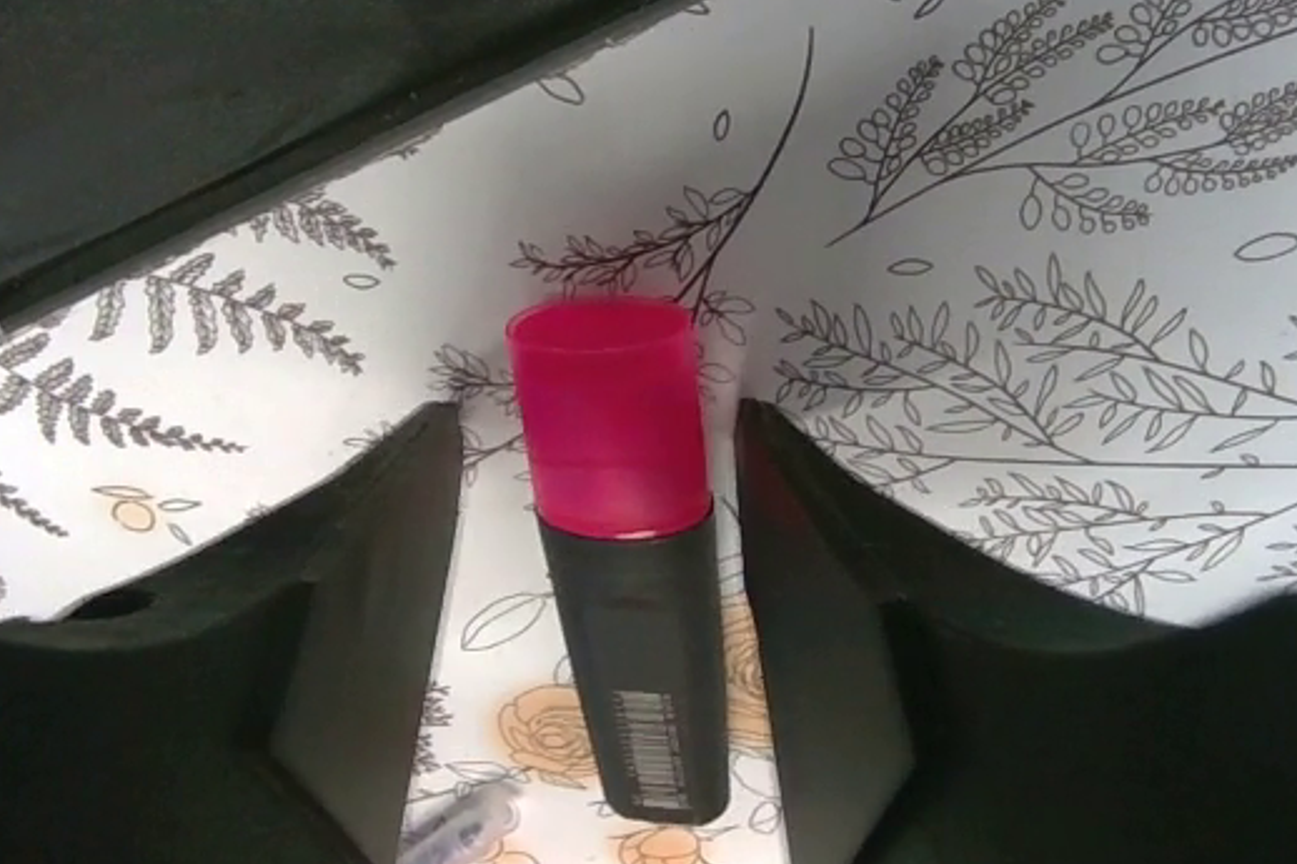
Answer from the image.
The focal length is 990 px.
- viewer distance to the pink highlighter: 128 mm
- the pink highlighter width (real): 24 mm
